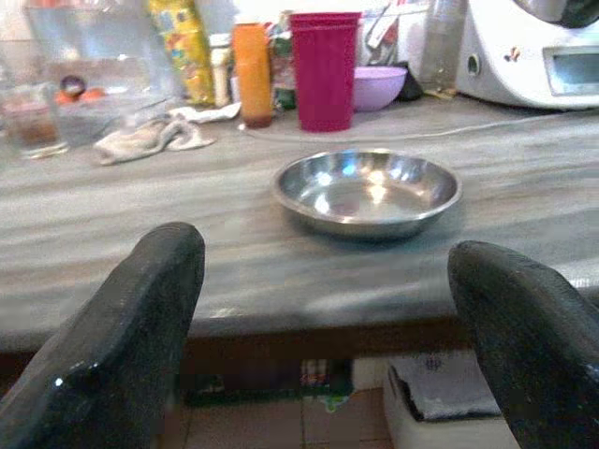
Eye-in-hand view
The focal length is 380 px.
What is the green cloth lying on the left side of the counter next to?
The cloth is whitish, not green; it's near a clear container.
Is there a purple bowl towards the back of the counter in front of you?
Yes, there is a purple bowl near the back of the counter.
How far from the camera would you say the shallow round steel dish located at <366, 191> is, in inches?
13.8 inches
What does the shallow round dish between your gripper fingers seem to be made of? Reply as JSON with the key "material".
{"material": "metal"}
